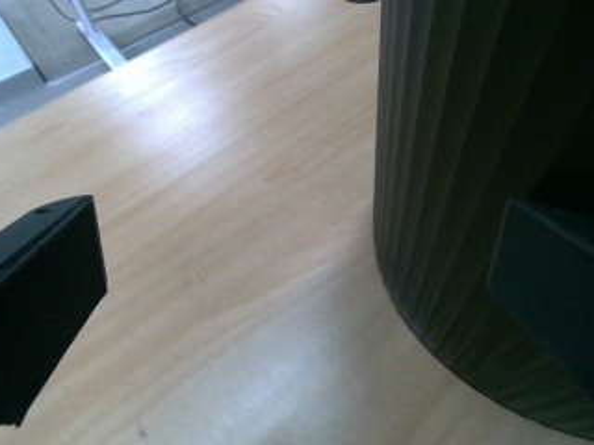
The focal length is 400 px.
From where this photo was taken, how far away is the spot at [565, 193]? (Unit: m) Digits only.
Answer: 0.088
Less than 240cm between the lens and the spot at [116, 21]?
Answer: Yes
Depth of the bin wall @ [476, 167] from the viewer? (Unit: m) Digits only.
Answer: 0.098
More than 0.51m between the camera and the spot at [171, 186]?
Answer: No
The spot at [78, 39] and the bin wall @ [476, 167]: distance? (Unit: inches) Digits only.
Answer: 76.8
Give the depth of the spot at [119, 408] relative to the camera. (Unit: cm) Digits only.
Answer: 19.4
